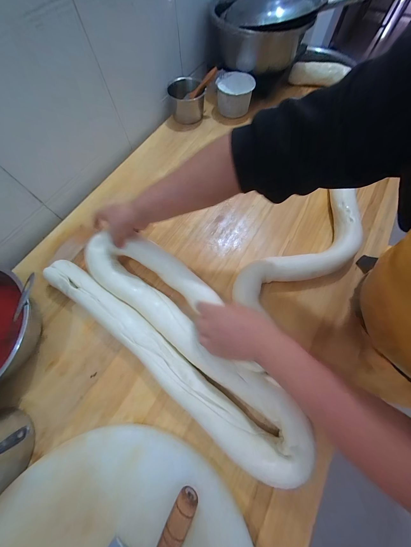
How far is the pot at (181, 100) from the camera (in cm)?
67.2
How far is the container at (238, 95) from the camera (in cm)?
67.8
